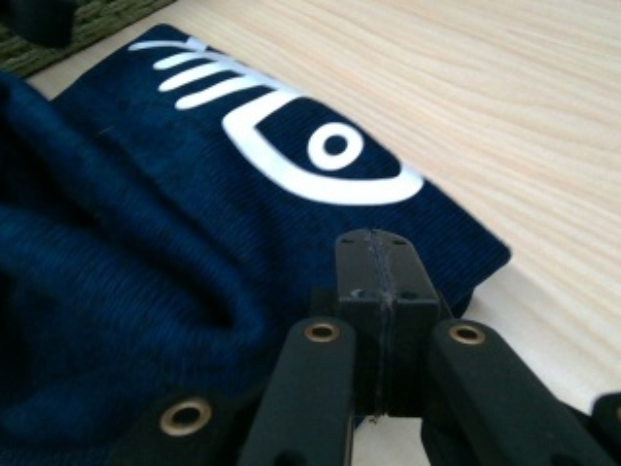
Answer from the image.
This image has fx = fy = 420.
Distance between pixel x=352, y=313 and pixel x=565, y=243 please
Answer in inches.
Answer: 6.0 inches.
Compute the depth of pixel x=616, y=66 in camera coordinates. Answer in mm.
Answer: 241 millimetres.
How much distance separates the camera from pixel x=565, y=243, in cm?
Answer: 18.2 centimetres.
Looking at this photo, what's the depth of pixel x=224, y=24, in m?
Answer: 0.317 metres.
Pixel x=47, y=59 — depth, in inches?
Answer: 12.5 inches.
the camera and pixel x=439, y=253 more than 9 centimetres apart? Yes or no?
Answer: Yes.
